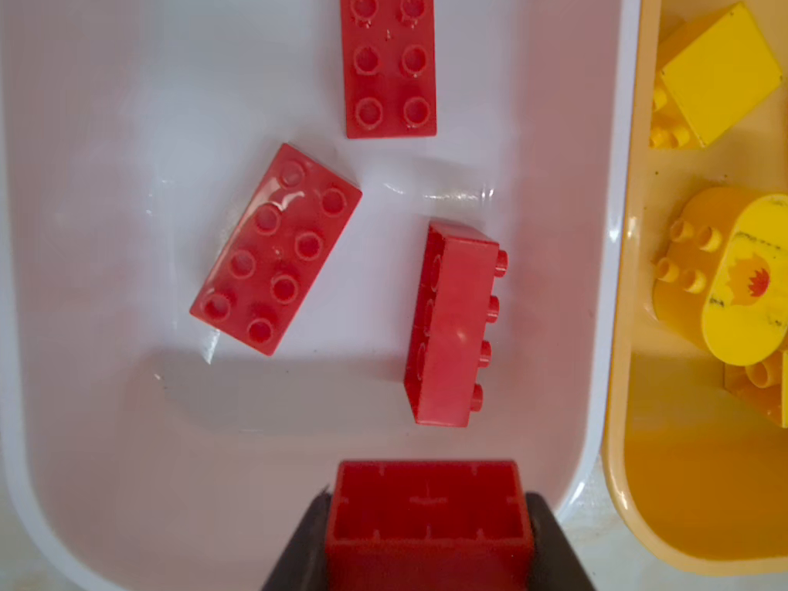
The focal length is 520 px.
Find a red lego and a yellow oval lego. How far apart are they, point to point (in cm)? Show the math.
Red lego: at (305, 201), depth ≈ 17.8 cm
Yellow oval lego: at (748, 253), depth ≈ 19.4 cm
Gap across the image ≈ 16.3 cm
Depth gap = 19.4 - 17.8 = 1.6 cm
Straight-line distance = sqrt(gap across the image^2 + depth gap^2) = sqrt(16.3^2 + 1.6^2) = 16.4 cm
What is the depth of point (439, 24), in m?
0.196
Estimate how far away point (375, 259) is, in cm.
20.5
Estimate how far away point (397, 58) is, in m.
0.177
